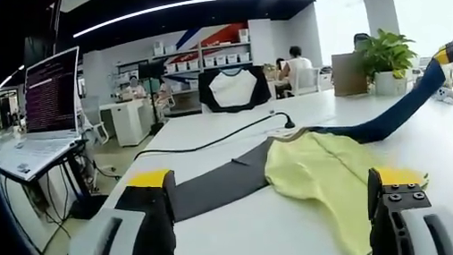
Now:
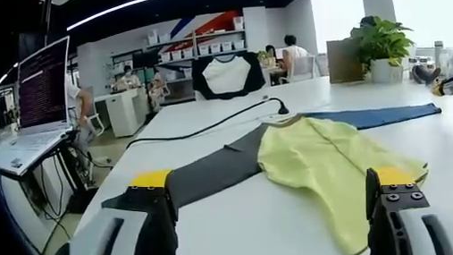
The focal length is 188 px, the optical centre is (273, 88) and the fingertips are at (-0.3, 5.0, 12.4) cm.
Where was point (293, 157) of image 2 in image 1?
[299, 170]
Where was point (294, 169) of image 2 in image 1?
[300, 182]
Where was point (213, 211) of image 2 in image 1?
[222, 222]
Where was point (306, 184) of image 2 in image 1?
[313, 195]
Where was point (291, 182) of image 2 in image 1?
[298, 194]
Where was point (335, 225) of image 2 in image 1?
[340, 234]
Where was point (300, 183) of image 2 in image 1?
[306, 195]
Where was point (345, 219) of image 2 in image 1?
[349, 227]
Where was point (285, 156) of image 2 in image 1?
[291, 169]
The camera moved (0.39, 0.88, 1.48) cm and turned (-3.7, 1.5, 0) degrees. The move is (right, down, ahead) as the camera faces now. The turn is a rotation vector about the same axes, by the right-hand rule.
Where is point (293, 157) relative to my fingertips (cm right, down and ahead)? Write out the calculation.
Match in image 1: (299, 170)
Lens distortion: small
Without the rotation = (299, 170) rotated by (3.7, -1.5, 0) degrees = (293, 156)
Parallax in y = 156 - 157 = -1 px, too small to triangulate
Depth ≈ 33.1 cm
Right of the camera ≈ 3.7 cm
Down from the camera ≈ 12.7 cm
From the fingertips = (right, down, depth) - fingertips = (3.7, 12.7, 33.1) - (-0.3, 5.0, 12.4) = (4.0, 7.7, 20.7) cm
Between the fingers? no
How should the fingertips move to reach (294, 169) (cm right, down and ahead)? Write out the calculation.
Match in image 1: (300, 182)
Lens distortion: too large to triangulate
Depth ≈ 29.5 cm
Right of the camera ≈ 3.5 cm
Down from the camera ≈ 13.7 cm
From the fingertips = (right, down, depth) - fingertips = (3.5, 13.7, 29.5) - (-0.3, 5.0, 12.4) = (3.8, 8.7, 17.1) cm
Between the fingers? no
